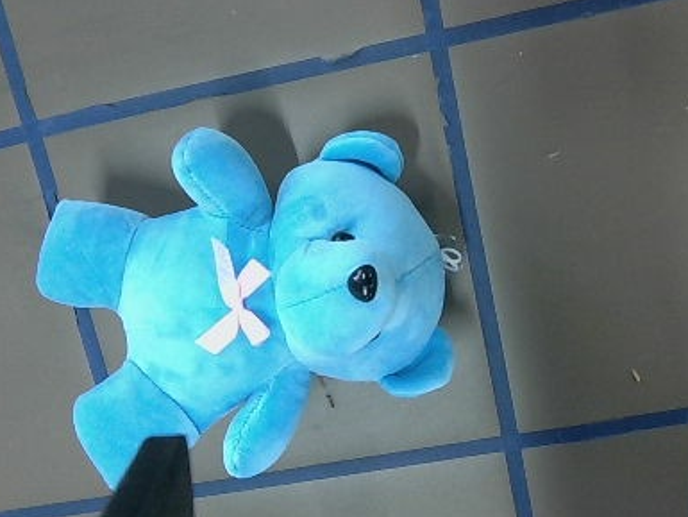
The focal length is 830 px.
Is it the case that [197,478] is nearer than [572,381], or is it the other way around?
[572,381]

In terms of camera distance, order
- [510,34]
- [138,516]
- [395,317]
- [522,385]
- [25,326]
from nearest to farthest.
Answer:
[138,516]
[395,317]
[510,34]
[522,385]
[25,326]

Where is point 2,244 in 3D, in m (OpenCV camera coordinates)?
(-0.200, -0.008, 0.494)

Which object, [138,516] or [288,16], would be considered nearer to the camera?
[138,516]

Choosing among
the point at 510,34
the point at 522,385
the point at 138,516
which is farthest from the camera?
the point at 522,385

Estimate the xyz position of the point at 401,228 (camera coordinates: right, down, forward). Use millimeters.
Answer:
(28, -15, 407)

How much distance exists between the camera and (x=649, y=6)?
0.426m

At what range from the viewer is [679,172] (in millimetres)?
436

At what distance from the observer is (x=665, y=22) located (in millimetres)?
426

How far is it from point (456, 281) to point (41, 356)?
0.823 ft

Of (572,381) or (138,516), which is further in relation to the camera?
(572,381)

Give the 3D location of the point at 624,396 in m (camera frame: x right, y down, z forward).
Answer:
(0.157, 0.077, 0.459)

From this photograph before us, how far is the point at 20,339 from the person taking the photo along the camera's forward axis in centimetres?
50.2

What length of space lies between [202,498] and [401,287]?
201mm

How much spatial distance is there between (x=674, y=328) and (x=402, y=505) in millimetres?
185

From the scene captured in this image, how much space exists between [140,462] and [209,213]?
29.1cm

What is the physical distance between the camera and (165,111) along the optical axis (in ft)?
1.533

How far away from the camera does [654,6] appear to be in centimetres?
42.5

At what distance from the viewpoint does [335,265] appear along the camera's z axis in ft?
1.264

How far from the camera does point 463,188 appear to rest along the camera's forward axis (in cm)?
45.1

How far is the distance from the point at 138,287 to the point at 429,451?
0.190 metres

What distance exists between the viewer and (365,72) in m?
0.449

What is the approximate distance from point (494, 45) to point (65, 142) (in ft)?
0.811
